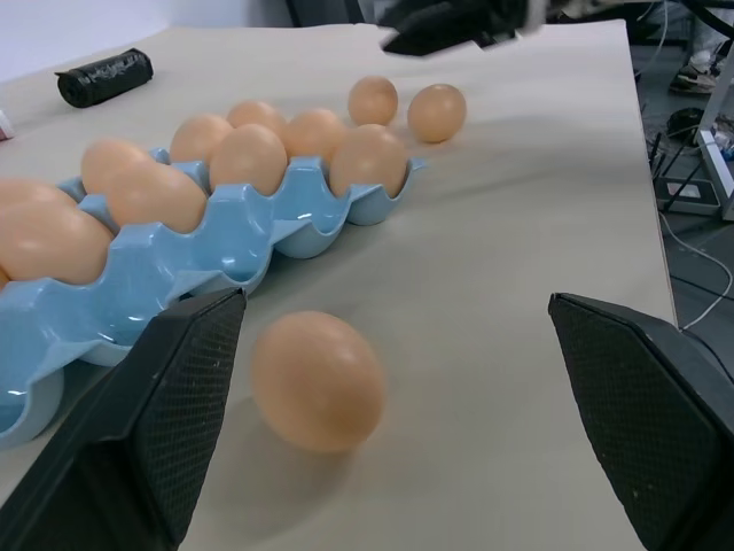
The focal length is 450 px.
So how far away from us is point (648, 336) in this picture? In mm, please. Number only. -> 72
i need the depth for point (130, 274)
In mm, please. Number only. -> 189
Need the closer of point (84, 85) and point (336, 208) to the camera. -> point (336, 208)
